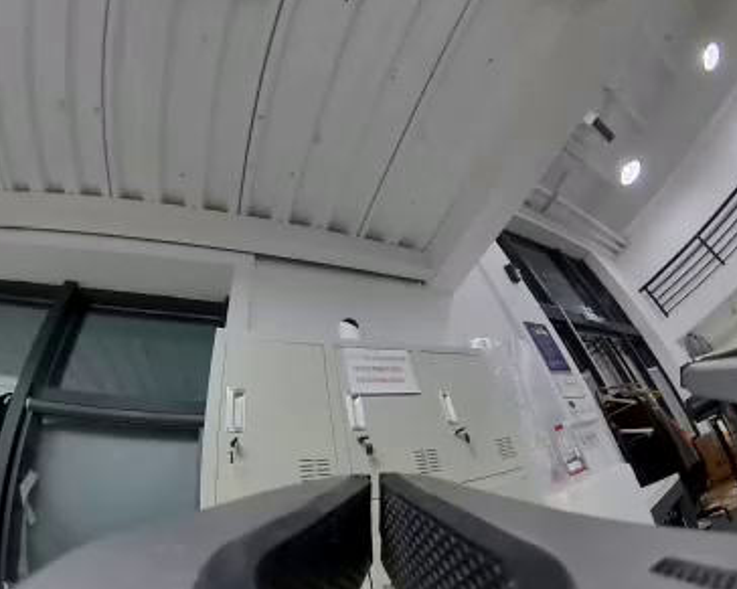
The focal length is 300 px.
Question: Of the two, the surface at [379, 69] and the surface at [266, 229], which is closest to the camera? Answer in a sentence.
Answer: Of the surface at [379, 69] and the surface at [266, 229], the lower depth value goes to the surface at [379, 69].

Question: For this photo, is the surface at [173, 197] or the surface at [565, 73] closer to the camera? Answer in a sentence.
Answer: Of the surface at [173, 197] and the surface at [565, 73], the one in front from the camera's view is the surface at [565, 73].

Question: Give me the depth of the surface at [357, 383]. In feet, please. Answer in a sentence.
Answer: Along the camera's viewing axis, the surface at [357, 383] is 2.6 feet out.

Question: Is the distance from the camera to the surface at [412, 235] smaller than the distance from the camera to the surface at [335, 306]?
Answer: no

